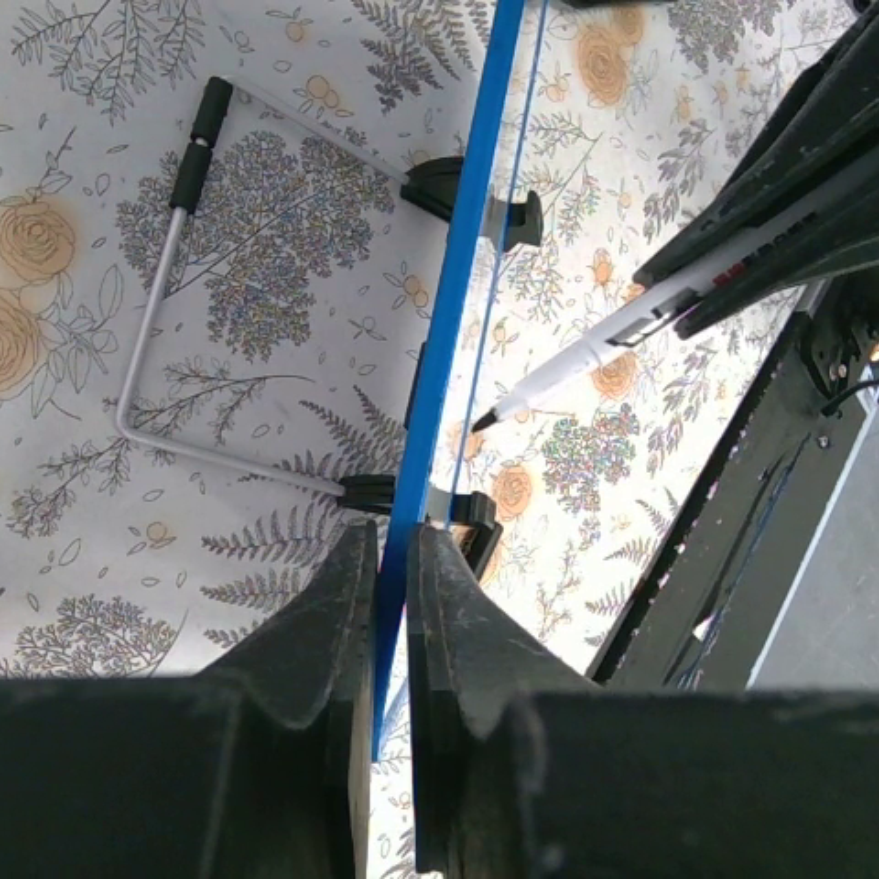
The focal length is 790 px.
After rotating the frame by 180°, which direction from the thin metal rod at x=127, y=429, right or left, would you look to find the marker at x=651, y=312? Left
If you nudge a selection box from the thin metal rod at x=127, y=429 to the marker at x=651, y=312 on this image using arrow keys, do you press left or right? Right
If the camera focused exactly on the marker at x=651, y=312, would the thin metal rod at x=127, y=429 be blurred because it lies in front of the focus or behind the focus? Behind the focus
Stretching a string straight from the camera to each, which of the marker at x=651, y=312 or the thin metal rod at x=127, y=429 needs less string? The marker
